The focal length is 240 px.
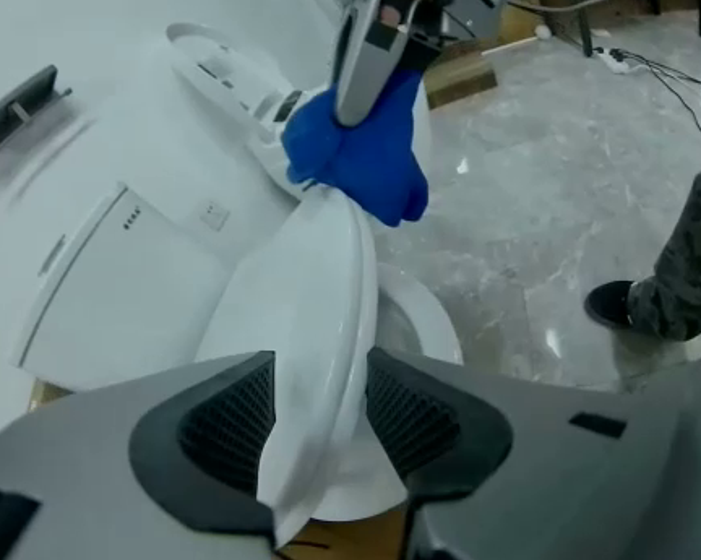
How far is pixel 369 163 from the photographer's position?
0.587 feet

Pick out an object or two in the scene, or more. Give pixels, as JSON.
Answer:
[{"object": "seat", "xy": [435, 327]}]

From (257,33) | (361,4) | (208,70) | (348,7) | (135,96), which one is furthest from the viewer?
(257,33)

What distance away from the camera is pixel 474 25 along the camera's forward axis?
0.374 feet

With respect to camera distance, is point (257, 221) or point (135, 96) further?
point (257, 221)

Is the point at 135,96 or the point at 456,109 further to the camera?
the point at 456,109

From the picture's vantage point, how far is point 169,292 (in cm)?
38.4

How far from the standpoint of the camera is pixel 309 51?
1.253 m

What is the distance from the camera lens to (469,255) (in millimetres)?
714

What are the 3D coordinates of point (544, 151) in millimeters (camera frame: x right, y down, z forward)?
(716, -418, 694)

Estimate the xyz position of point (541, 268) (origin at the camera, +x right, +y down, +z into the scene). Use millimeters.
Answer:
(509, -10, 586)

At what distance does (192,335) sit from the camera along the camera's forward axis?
1.375 ft

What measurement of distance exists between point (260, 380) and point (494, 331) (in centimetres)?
64.5

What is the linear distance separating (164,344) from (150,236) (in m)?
0.200

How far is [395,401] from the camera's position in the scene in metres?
0.087

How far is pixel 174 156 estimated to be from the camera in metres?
0.579

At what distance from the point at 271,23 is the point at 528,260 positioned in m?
1.804

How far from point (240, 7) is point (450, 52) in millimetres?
1281
